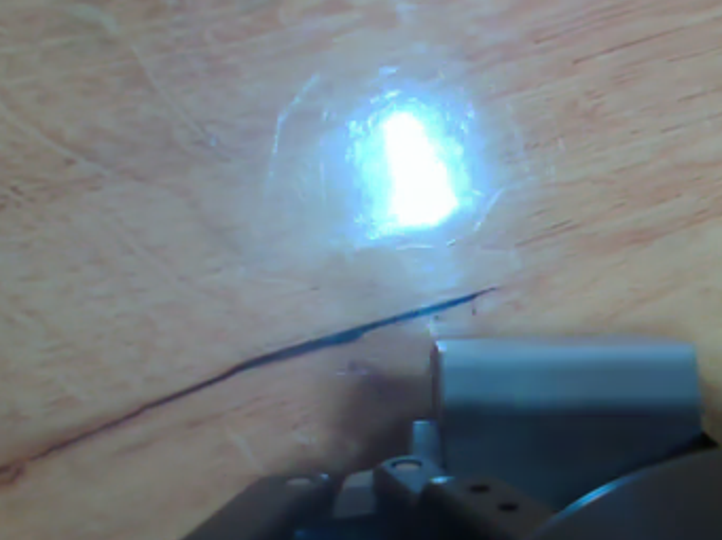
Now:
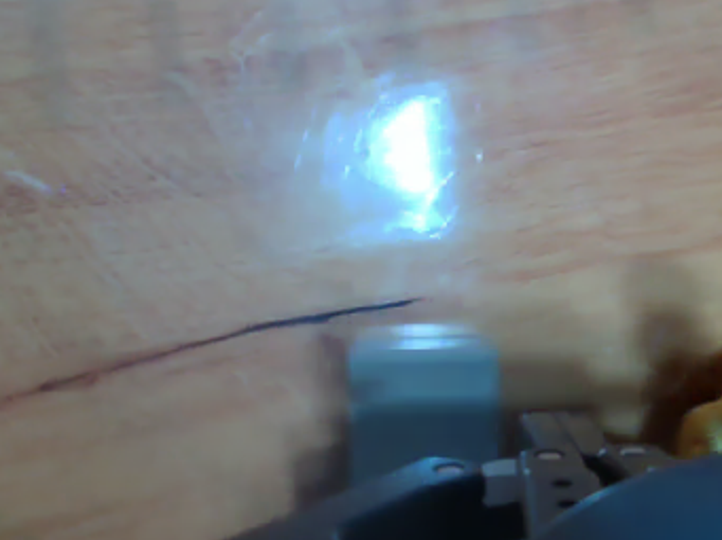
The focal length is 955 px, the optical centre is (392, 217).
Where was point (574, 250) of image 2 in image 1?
[706, 191]
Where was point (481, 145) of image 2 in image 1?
[545, 55]
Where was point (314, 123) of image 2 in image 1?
[298, 54]
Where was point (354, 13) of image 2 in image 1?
out of view
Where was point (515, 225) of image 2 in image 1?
[612, 164]
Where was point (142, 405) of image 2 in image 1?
[93, 502]
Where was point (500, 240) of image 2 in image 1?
[593, 189]
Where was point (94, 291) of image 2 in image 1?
[2, 339]
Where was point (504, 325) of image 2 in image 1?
[617, 314]
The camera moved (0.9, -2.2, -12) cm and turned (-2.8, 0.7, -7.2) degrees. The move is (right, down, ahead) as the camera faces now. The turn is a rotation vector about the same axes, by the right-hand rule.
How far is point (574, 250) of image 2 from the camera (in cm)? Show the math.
Match in image 1: (706, 191)
Lens distortion: small
Without the rotation = (706, 191) rotated by (2.8, -0.7, 7.2) degrees = (697, 183)
Parallax in x = 697 - 574 = 123 px
Pixels from centre = 697 - 392 = 305 px
Depth = (focal length * move right - pixels from centre * move ahead) / parallax = (955 * 0.9 - 305 * (-12)) / 123 = (859.5 - (-3660)) / 123 = 4519.5 / 123 = 36.7 cm
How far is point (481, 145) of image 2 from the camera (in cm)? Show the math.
Match in image 1: (545, 55)
Lens distortion: small
Without the rotation = (545, 55) rotated by (2.8, -0.7, 7.2) degrees = (557, 27)
Parallax in y = 27 - 145 = -118 px
Pixels from centre = 27 - 217 = -190 px
Depth = (focal length * move down - pixels from centre * move ahead) / parallax = (955 * (-2.2) - (-190) * (-12)) / (-118) = (-2101 - 2280) / (-118) = -4381 / (-118) = 37.1 cm
